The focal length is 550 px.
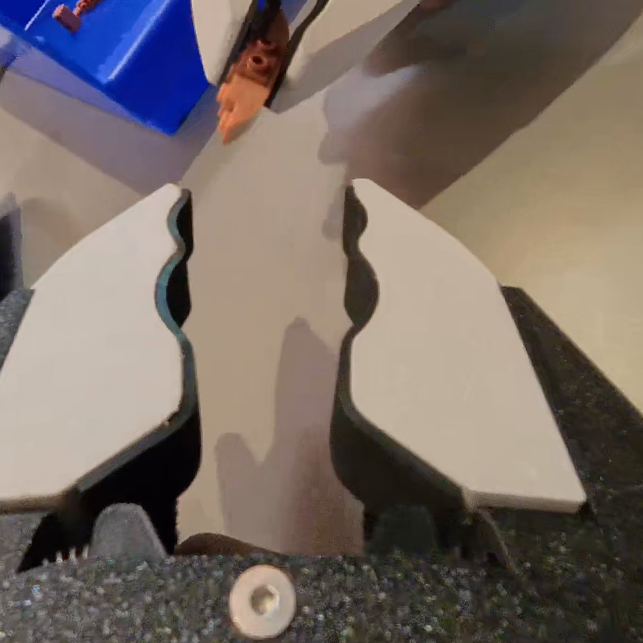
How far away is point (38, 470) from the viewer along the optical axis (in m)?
0.066

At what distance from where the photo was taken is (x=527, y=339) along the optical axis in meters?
0.087

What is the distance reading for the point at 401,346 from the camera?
85mm

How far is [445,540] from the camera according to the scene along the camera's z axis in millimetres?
73

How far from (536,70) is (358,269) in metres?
0.119

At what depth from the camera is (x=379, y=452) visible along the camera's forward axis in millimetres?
73

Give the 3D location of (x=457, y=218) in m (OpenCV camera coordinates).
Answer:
(0.041, -0.032, 0.168)

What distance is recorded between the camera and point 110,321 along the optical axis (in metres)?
0.084

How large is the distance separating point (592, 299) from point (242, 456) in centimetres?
10.8

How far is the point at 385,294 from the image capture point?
93 millimetres

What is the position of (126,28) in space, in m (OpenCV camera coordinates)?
(-0.123, -0.185, 0.311)

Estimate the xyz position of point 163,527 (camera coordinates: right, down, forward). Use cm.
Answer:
(-4.9, 6.1, 17.6)

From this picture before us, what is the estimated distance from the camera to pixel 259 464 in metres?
0.172

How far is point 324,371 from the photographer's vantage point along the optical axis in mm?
172
